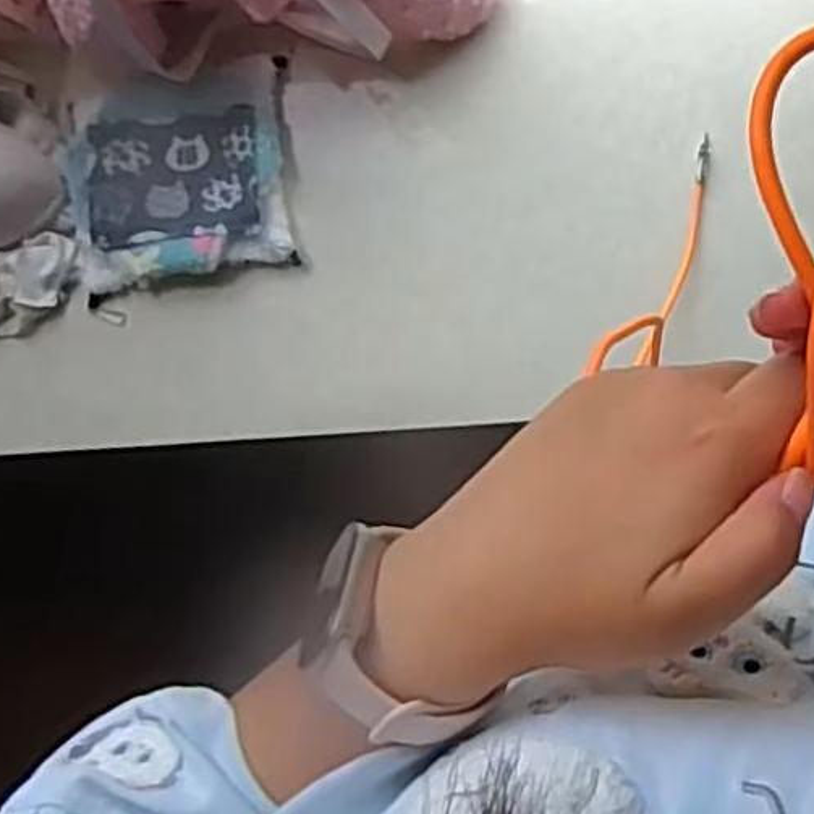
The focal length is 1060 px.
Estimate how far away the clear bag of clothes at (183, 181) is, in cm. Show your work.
Edge pixels: (68, 201), (289, 159)
Actual span ≈ 21.4 cm
Span in the image = √((289 − 68)² + (201 − 159)²) = 225 px
Depth = focal length × actual span / span in the image = 1060 × 21.4 / 225 = 100.8 cm
